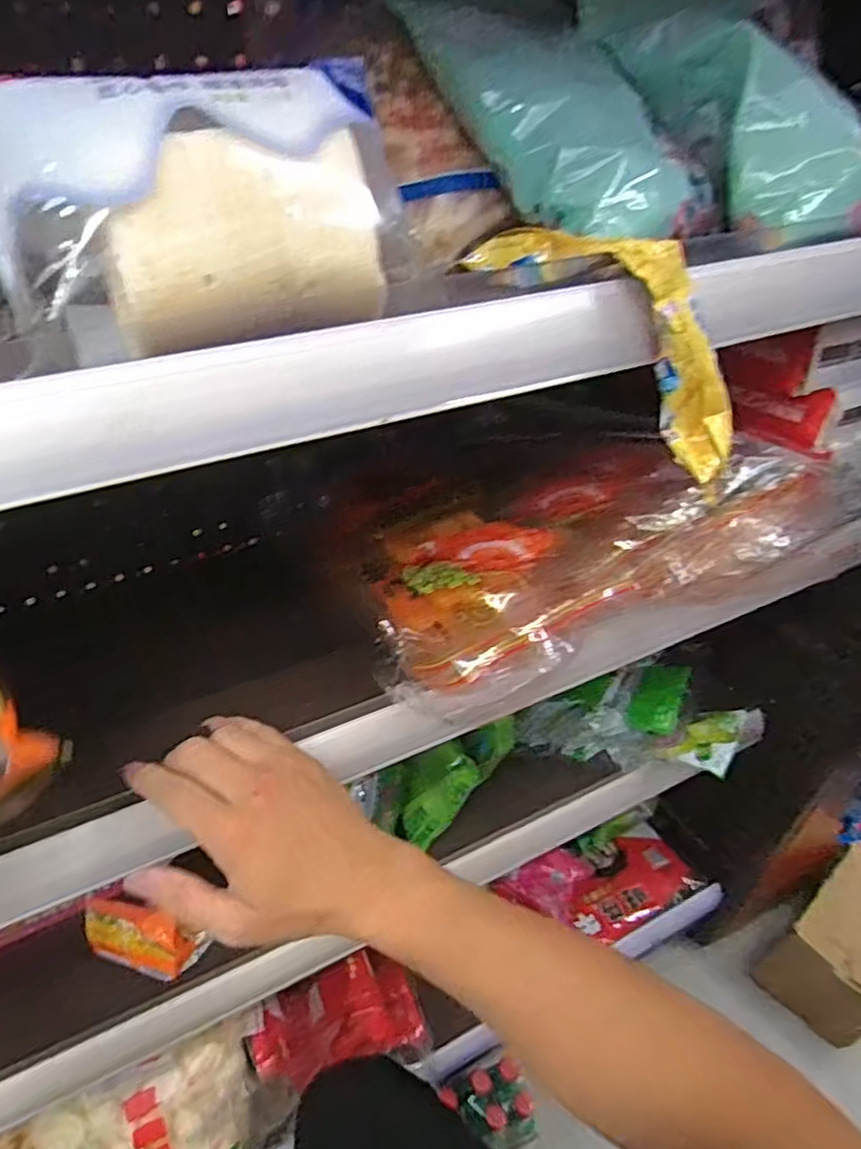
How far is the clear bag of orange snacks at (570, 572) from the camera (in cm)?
50.4
